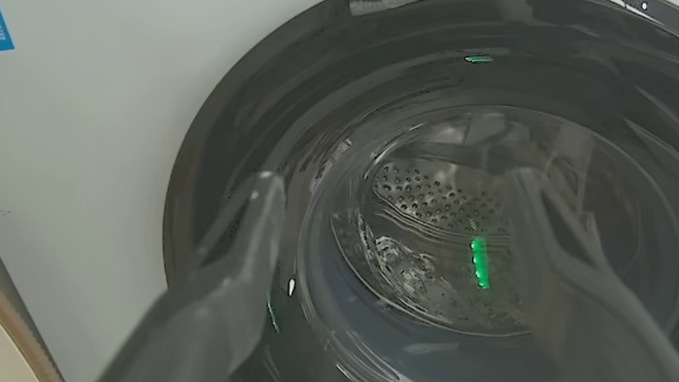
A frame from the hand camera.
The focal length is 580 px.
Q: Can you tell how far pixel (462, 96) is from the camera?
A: 37 cm.
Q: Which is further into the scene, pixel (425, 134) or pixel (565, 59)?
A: Pixel (425, 134).
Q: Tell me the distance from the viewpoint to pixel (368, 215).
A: 49 cm.
